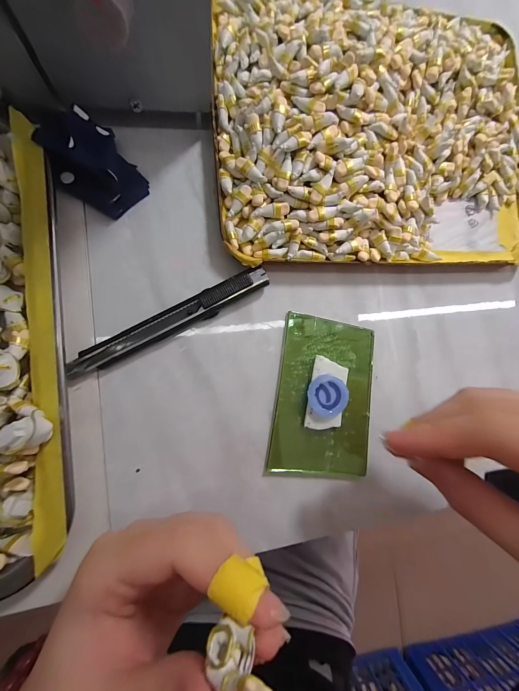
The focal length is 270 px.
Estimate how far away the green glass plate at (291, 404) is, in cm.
18.4
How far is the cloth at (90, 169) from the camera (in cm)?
16.3
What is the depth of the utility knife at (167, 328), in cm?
17.3
